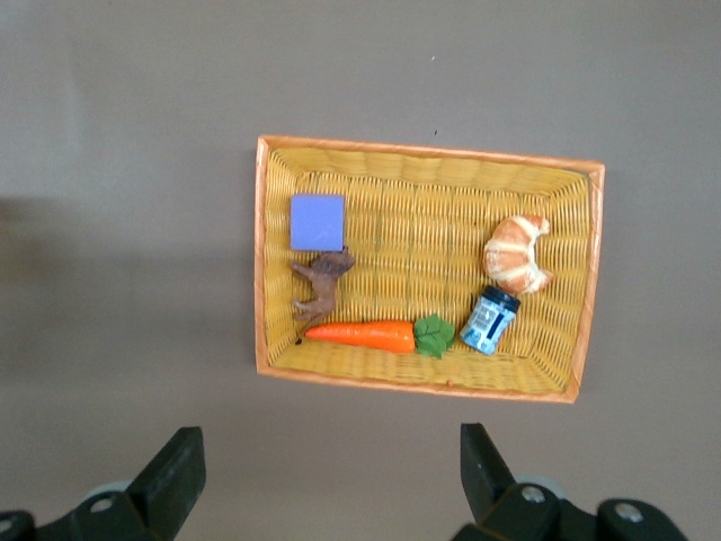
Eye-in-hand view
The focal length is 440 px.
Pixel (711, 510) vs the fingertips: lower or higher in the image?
Lower.
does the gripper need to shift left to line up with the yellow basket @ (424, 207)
No.
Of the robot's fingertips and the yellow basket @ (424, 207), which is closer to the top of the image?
The yellow basket @ (424, 207).
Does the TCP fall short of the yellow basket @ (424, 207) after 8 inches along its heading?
Yes.
